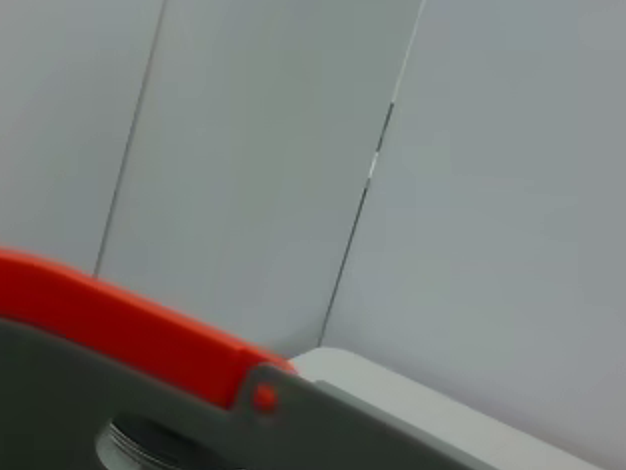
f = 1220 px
Identify whichever of the surface at (149,123) and the surface at (591,315) lies farther from the camera. the surface at (591,315)
Depth reading at the surface at (375,115) in mm? 981 millimetres
Is the surface at (543,261) in front of the surface at (421,435), as seen from the camera? no
depth from camera for the surface at (625,407)
Use mm. 971 millimetres
Tell me how far it is between the surface at (591,315) and the surface at (543,261). Use mm. 53 millimetres
What distance separates the surface at (375,115) from the surface at (625,407) in mm? 291 millimetres
